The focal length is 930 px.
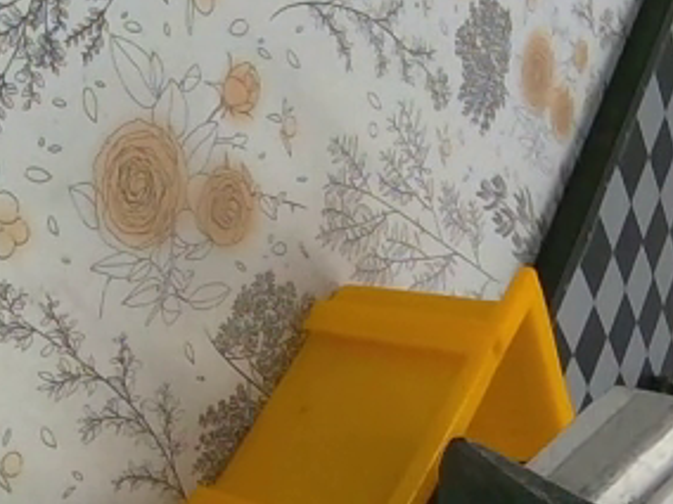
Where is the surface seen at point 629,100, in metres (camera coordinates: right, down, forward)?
(0.164, -0.085, 0.574)

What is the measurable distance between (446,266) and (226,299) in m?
0.158

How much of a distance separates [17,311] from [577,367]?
372mm

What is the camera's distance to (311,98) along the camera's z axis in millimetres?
352

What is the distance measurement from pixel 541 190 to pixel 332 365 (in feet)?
0.755

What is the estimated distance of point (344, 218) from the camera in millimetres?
376

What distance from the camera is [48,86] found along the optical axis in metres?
0.251

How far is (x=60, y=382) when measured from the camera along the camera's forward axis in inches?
10.25

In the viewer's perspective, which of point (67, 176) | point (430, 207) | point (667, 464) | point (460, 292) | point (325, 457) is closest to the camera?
point (667, 464)

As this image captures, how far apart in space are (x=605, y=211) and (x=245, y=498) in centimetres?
32.3

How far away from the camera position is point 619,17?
0.601m

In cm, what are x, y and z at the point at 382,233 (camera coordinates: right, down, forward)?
(1.8, -0.7, 40.1)

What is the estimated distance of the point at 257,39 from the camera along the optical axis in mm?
323

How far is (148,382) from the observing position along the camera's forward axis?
29.0cm

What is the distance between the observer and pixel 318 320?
35.8 cm

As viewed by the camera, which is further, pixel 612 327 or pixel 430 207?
pixel 612 327

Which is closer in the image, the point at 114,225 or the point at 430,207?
the point at 114,225

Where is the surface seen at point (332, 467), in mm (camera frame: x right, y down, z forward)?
(-1, 71, 304)

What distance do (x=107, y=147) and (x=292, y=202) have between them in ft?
0.304

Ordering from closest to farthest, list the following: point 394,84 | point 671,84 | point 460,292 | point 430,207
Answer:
point 394,84 < point 430,207 < point 460,292 < point 671,84

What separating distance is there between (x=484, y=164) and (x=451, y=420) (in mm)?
205

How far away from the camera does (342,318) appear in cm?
35.2

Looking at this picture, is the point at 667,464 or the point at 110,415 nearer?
the point at 667,464
